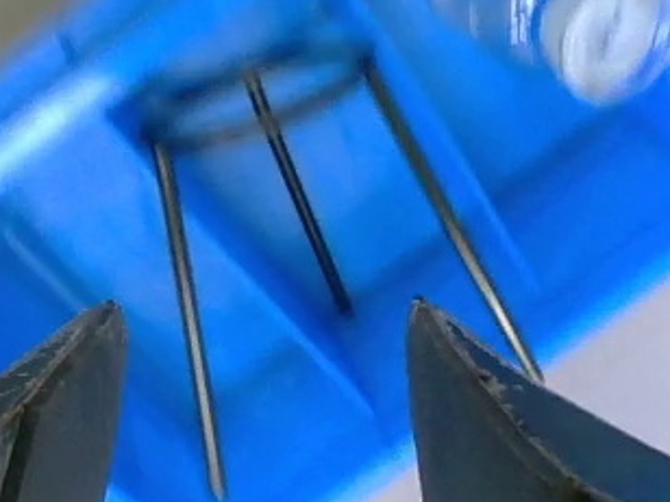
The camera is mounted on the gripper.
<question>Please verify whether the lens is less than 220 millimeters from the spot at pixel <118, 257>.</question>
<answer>no</answer>
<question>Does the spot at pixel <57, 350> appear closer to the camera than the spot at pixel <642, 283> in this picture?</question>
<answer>yes</answer>
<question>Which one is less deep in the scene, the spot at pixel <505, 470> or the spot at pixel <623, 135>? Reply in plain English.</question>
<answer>Of the spot at pixel <505, 470> and the spot at pixel <623, 135>, the camera is closer to the spot at pixel <505, 470>.</answer>
